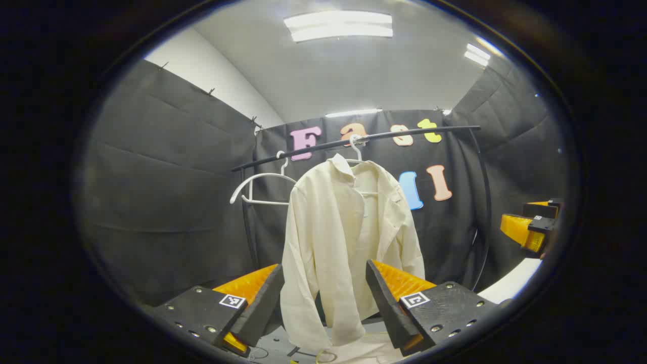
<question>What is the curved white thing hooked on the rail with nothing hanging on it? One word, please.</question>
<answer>Hanger</answer>
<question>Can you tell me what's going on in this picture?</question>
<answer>A cream-coloured long-sleeved garment hangs from a dark rail beside an empty white hanger, with black gripper jaws tipped in orange in front and colourful letters on a black backdrop behind.</answer>
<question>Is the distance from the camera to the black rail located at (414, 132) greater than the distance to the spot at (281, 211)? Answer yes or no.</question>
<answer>no</answer>
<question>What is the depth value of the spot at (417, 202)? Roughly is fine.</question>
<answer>about 0.94 m</answer>
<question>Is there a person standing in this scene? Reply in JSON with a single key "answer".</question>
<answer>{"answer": "no"}</answer>
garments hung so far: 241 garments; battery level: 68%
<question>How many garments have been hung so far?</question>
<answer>So far, 241 garments have been hung.</answer>
